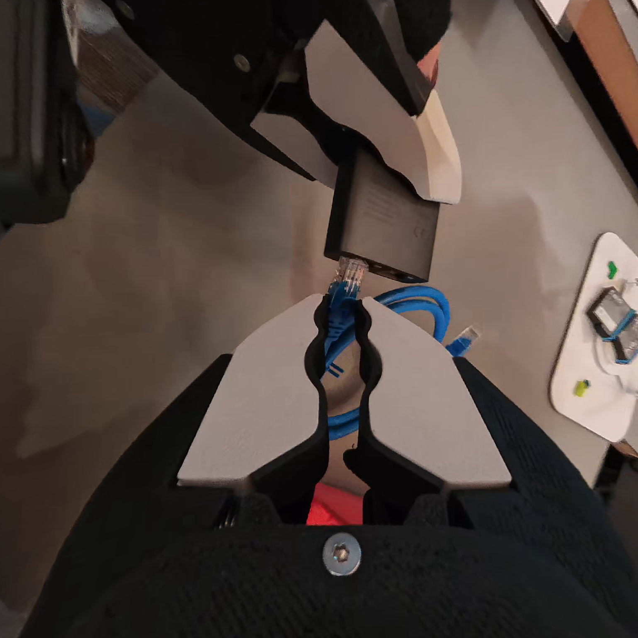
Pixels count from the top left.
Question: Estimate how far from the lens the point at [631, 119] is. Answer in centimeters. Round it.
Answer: ~34 centimeters.

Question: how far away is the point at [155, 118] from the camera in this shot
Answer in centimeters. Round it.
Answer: ~21 centimeters.

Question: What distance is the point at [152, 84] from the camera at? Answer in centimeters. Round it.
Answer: ~21 centimeters.

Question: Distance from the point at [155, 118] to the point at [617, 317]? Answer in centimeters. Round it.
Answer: ~48 centimeters.

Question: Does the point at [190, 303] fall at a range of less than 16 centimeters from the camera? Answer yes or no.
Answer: No.

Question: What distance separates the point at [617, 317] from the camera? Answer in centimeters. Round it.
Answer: ~36 centimeters.

